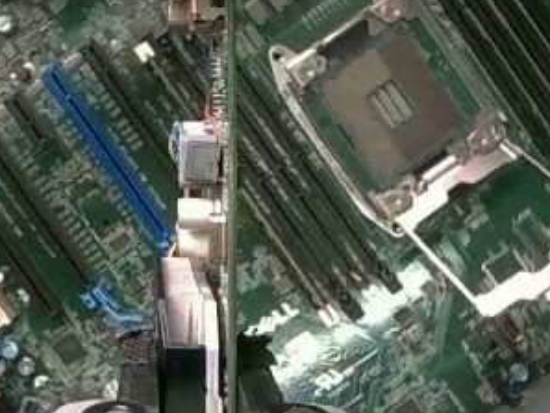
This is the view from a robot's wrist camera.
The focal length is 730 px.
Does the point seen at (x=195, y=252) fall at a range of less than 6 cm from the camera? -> no
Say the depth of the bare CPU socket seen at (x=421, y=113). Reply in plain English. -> The bare CPU socket seen at (x=421, y=113) has a depth from the camera of 33.9 cm.
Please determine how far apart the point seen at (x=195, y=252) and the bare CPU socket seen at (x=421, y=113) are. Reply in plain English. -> The Euclidean distance from the point seen at (x=195, y=252) to the bare CPU socket seen at (x=421, y=113) measures 20.8 cm.
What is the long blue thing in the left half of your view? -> An expansion card slot
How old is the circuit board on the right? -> I can't tell its age from this photo.
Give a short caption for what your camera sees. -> Close view of green computer circuit boards
